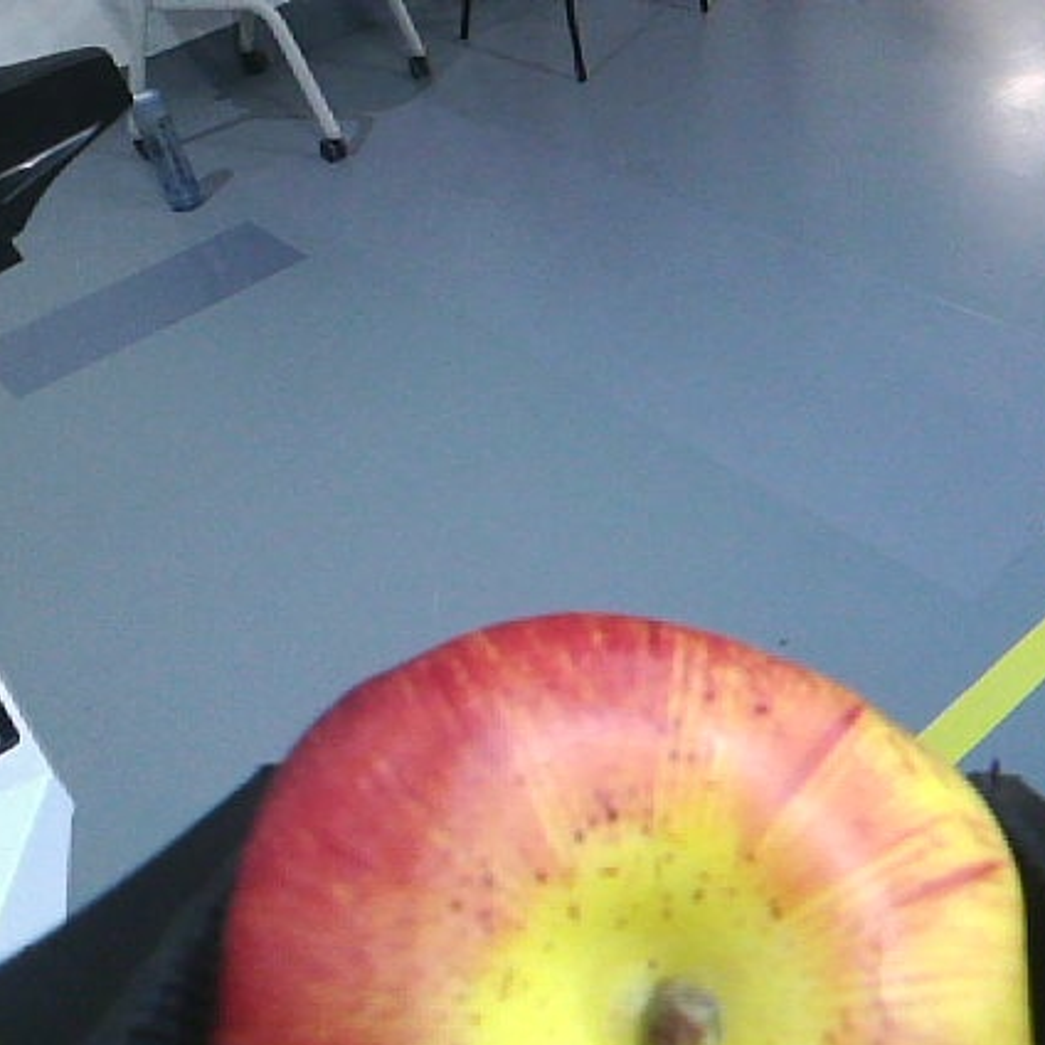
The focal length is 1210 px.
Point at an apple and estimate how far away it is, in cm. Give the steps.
Position in the image: (607, 900)
Edges: (232, 898), (1019, 898)
Apparent span = 1019 - 232 = 787 px
Actual span ≈ 6.1 cm
Depth = focal length · actual span / apparent span = 1210 · 6.1 / 787 = 9.4 cm
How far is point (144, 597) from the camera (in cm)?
178.8
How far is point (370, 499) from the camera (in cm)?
188.6
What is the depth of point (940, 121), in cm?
257.8
